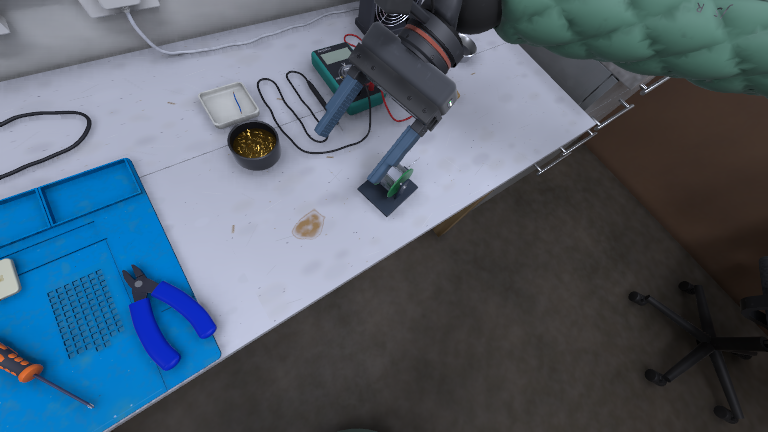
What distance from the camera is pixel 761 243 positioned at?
1267 mm

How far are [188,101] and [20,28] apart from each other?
0.20 m

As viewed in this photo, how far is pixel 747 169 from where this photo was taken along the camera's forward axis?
1199 millimetres

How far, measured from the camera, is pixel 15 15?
1.210ft

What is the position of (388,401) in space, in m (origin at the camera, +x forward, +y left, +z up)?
(0.999, -0.015, -0.639)

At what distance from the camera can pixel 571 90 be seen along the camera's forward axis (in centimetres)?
66.5

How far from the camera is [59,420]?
0.28 meters

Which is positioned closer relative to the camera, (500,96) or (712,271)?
(500,96)

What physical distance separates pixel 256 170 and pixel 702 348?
5.818 ft

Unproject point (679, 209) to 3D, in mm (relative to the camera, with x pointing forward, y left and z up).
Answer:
(1453, -1480, 33)

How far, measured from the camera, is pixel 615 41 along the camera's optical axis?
0.25 metres

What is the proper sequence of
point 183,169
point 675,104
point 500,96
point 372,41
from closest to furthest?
point 372,41, point 183,169, point 500,96, point 675,104

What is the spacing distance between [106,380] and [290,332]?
763mm

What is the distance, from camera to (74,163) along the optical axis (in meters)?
0.38

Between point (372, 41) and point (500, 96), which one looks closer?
point (372, 41)

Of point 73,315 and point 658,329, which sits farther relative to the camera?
point 658,329

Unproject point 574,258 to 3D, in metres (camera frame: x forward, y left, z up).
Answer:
(1.366, -0.897, -0.200)

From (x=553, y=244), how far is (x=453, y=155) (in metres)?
1.13

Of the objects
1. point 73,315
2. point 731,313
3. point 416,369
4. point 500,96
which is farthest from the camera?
point 731,313

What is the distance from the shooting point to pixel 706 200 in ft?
4.43

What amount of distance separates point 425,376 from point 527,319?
0.50 m

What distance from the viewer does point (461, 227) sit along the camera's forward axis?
1.32m

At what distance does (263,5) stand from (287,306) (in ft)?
1.74
